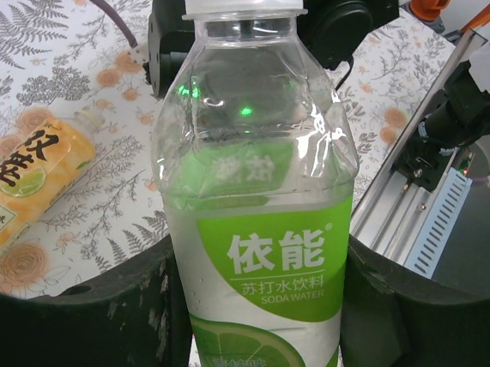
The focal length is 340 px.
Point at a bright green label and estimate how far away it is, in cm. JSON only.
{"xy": [286, 274], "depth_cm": 9.2}
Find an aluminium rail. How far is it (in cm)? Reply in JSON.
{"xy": [419, 194], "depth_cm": 48.7}
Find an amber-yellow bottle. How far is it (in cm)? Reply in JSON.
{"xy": [24, 185], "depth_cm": 31.9}
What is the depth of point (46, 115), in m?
0.41
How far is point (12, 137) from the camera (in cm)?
39.2
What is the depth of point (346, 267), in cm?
10.2
